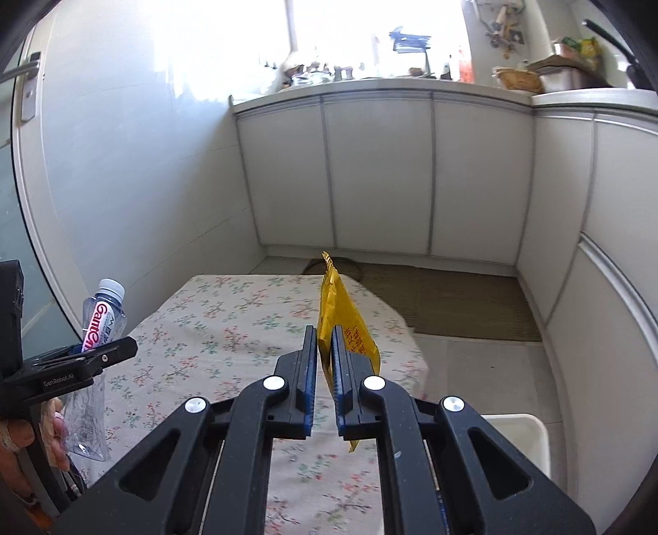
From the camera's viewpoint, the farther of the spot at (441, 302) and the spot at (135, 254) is the spot at (441, 302).
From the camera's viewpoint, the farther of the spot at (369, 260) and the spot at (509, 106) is the spot at (369, 260).
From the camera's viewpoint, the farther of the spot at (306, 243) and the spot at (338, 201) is the spot at (306, 243).
